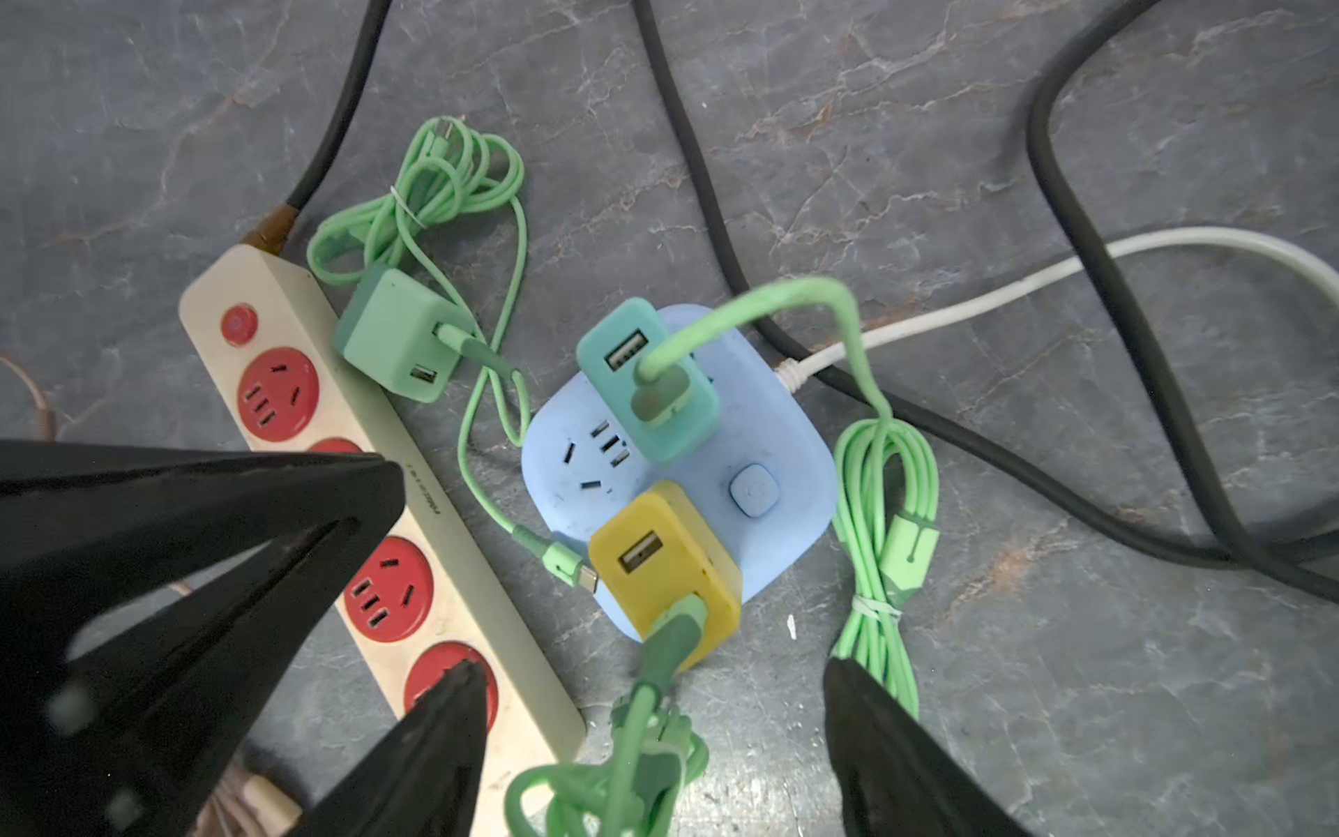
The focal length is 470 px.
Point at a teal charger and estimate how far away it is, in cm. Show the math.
Pixel: (667, 411)
Edges: (601, 320), (697, 447)
Apparent span = √((697 − 601)² + (447 − 320)²) = 159 px
Actual span ≈ 4.2 cm
Depth = focal length × actual span / apparent span = 470 × 4.2 / 159 = 12.4 cm
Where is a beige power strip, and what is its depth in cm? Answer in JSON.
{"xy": [258, 315], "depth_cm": 20.0}
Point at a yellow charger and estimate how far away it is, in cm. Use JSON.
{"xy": [657, 553], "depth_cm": 12.2}
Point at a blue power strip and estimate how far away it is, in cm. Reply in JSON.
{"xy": [760, 475], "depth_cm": 16.3}
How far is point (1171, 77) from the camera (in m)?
0.19
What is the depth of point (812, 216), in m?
0.20
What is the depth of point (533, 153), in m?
0.22
